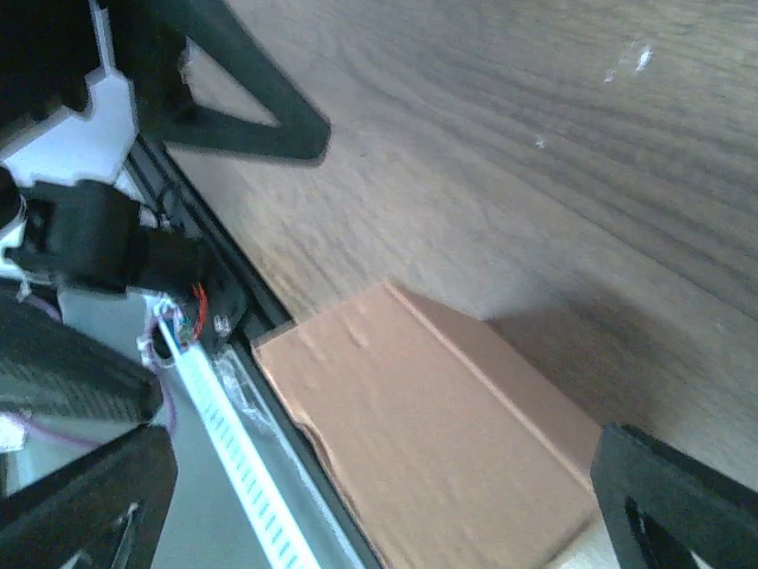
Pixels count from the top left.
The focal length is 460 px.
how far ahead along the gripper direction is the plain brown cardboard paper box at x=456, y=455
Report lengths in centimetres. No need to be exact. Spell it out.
three centimetres

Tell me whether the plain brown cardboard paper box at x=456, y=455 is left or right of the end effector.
right

